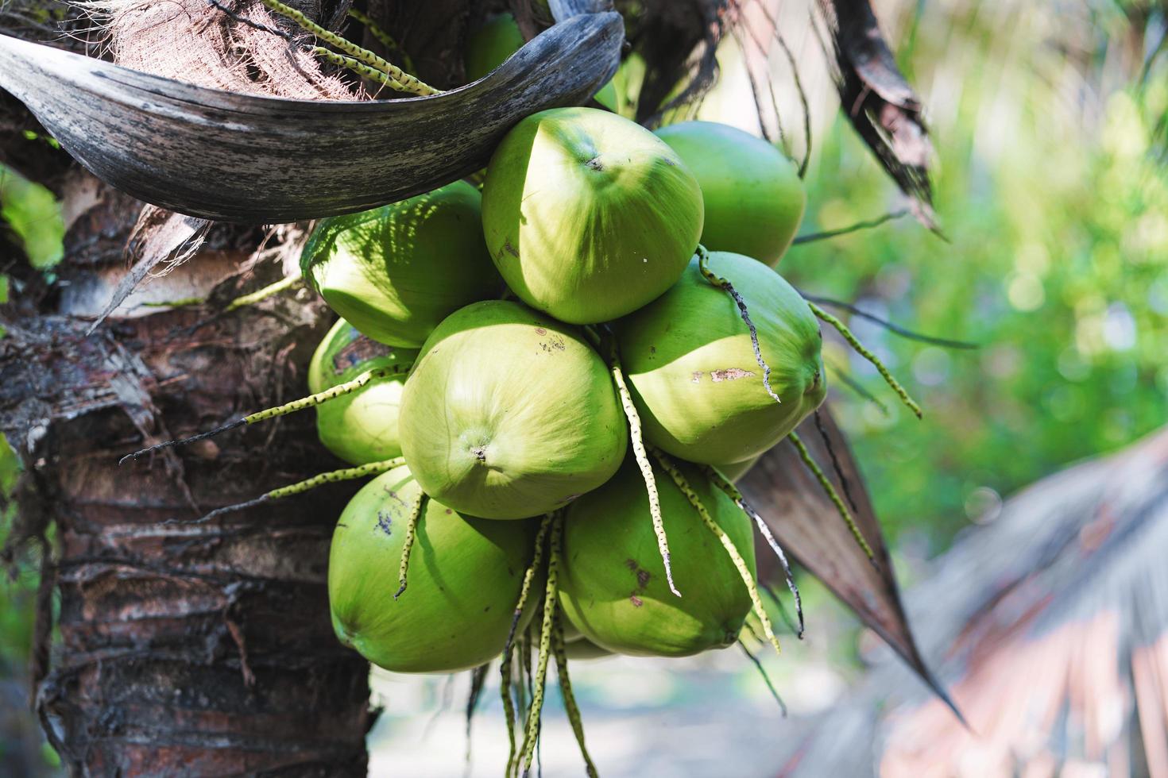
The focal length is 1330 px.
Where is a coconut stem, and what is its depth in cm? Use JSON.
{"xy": [280, 408], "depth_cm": 101.8}
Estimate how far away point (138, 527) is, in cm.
124.9
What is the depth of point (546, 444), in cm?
95.9
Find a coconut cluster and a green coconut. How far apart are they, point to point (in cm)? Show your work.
Coconut cluster: at (564, 393), depth ≈ 96.7 cm
Green coconut: at (511, 414), depth ≈ 95.9 cm
Gap across the image ≈ 4.2 cm
Depth gap = 96.7 - 95.9 = 0.8 cm
Distance = √(gap across the image² + depth gap²) = √(4.2² + 0.8²) = 4.3 cm
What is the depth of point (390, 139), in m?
0.94
